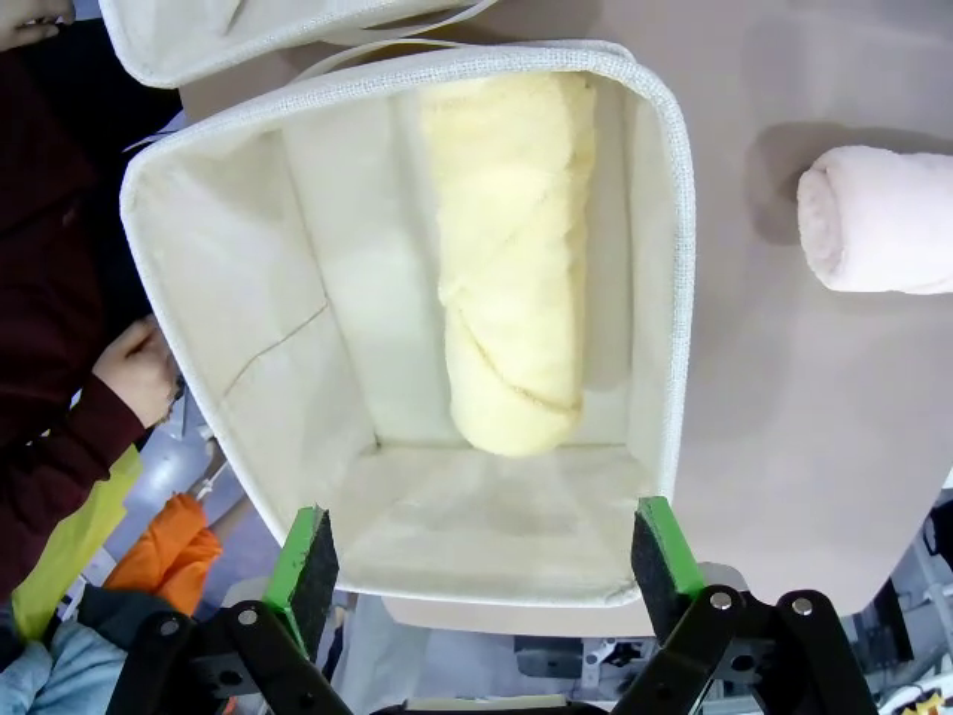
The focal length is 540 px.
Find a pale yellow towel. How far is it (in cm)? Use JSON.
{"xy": [507, 268], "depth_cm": 24.0}
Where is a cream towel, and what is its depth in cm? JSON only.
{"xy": [879, 222], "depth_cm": 19.9}
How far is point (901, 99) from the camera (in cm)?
21.3
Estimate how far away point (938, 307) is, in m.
0.278
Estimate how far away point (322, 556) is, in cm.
12.6
